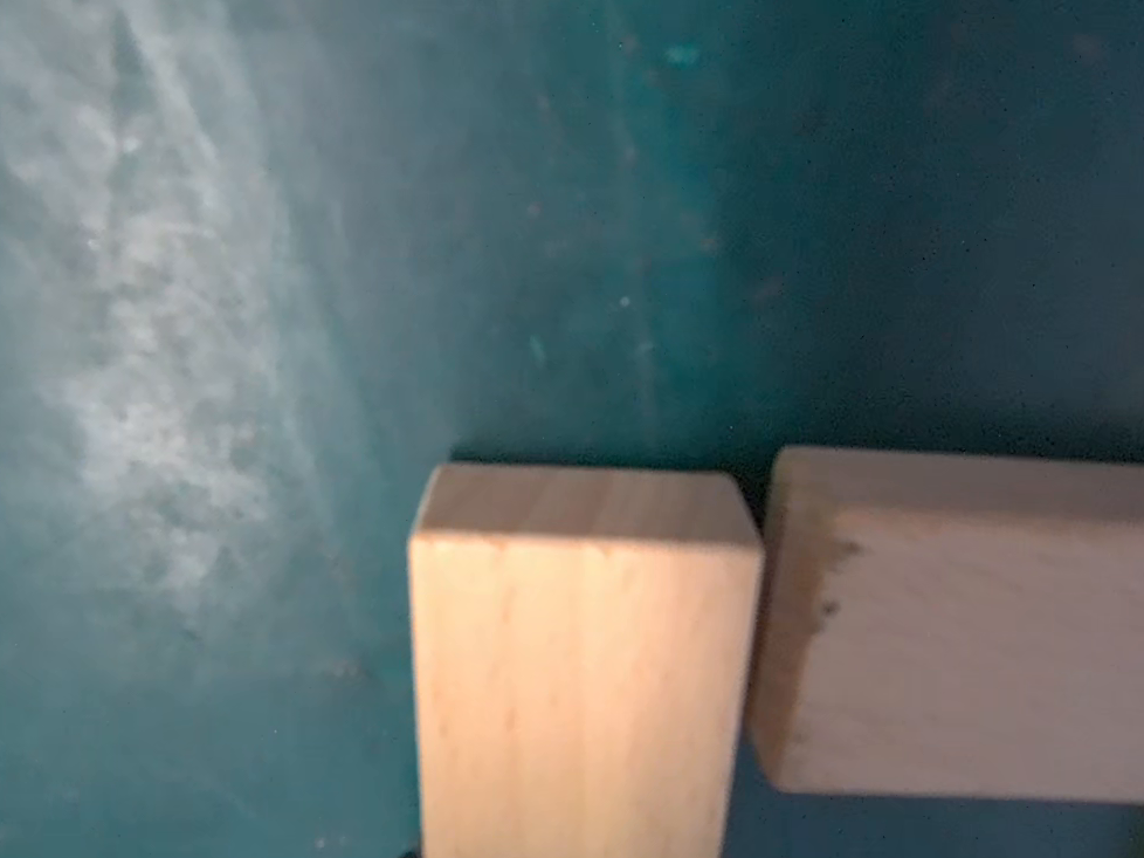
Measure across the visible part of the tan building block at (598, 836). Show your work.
Real span ≈ 2.7 cm
Edges: (421, 827), (722, 843)
Apparent span = √((722 - 421)² + (843 - 827)²) = 301 px
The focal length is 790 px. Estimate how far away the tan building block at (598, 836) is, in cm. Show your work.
Depth = focal length · real span / apparent span = 790 · 2.7 / 301 = 7.1 cm
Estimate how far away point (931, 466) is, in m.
0.076
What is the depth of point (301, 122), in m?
0.069
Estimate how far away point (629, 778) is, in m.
0.068
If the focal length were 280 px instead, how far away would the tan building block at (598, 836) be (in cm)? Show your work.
Depth = focal length · real span / apparent span = 280 · 2.7 / 301 = 2.5 cm
